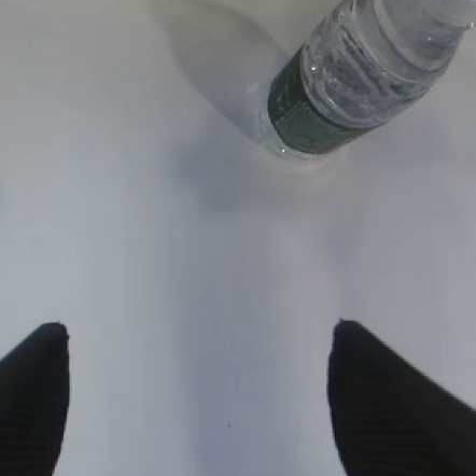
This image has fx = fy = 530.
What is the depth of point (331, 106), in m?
0.262
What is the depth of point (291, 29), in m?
0.358
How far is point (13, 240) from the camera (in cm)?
31.2
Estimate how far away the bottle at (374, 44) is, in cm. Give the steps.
Physical span: about 5.5 cm
Edge pixels: (337, 7), (423, 93)
Span in pixels = sqrt((423 - 337)^2 + (93 - 7)^2) = 122 px
Depth = focal length * physical span / span in pixels = 530 * 5.5 / 122 = 23.9 cm
